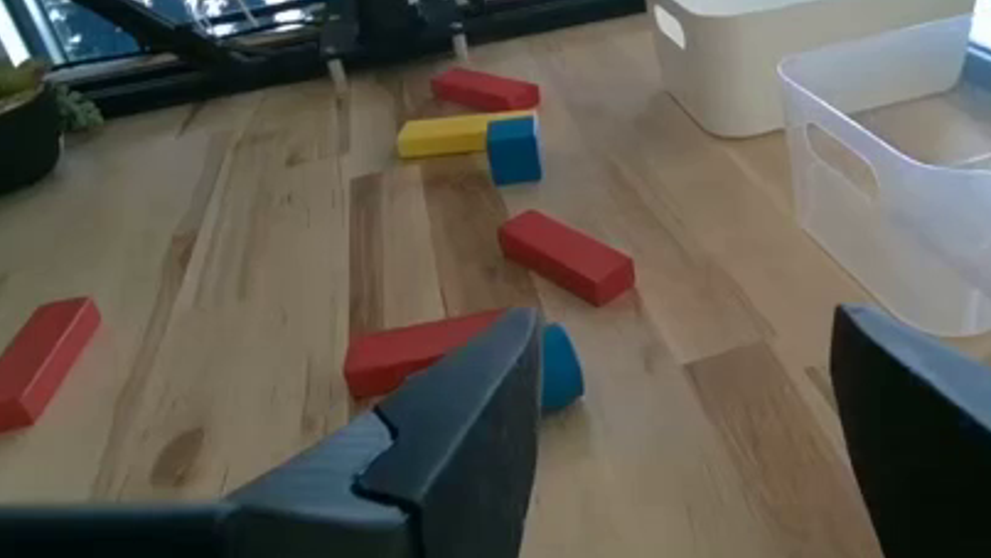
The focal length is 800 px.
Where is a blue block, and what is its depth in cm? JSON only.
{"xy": [515, 133], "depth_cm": 47.3}
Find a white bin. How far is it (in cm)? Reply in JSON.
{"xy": [975, 207], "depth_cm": 28.5}
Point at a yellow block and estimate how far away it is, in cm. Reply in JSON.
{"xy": [443, 136], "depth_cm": 51.6}
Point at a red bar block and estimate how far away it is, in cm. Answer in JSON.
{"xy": [18, 387], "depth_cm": 33.7}
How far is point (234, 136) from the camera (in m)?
0.60
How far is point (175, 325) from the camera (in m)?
0.39
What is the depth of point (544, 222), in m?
0.41
